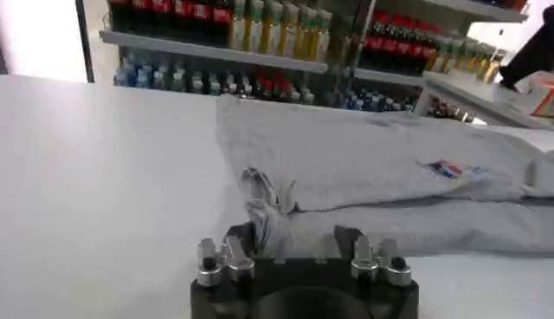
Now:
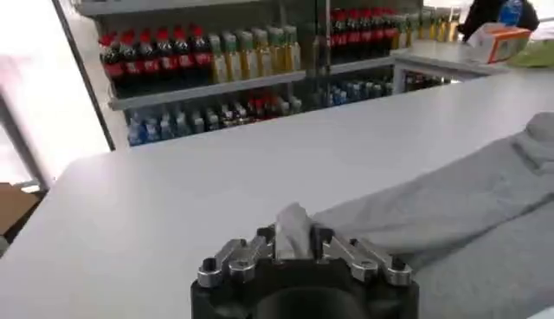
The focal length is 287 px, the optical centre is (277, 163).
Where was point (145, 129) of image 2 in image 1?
[136, 75]
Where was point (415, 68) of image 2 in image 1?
[445, 96]
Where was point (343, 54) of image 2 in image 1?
[373, 59]
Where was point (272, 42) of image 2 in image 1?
[301, 22]
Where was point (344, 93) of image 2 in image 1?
[360, 101]
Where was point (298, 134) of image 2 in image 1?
[307, 131]
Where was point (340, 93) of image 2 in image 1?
[356, 100]
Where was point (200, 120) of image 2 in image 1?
[199, 83]
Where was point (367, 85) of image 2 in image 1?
[387, 100]
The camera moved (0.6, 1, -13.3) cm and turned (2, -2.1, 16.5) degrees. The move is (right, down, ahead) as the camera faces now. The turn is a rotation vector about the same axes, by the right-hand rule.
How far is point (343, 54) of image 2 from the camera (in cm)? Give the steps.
Same point in image 1: (373, 59)
Lens distortion: small
With the camera's turn undone = (373, 59) rotated by (-2, 2.1, -16.5) degrees = (351, 45)
Disparity in y = 45 - 54 = -9 px, too small to triangulate
Estimated depth ≈ 146.5 cm
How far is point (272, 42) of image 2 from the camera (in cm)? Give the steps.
Same point in image 1: (301, 22)
Lens distortion: small
With the camera's turn undone = (301, 22) rotated by (-2, 2.1, -16.5) degrees = (272, 31)
Disparity in y = 31 - 42 = -11 px
Pixels from centre = 31 - 163 = -132 px
Depth = (focal length × move down - pixels from centre × move ahead) / disparity = (287 × 1 - (-132) × (-13.3)) / (-11) = (287 - 1755.6) / (-11) = -1468.6 / (-11) = 133.5 cm
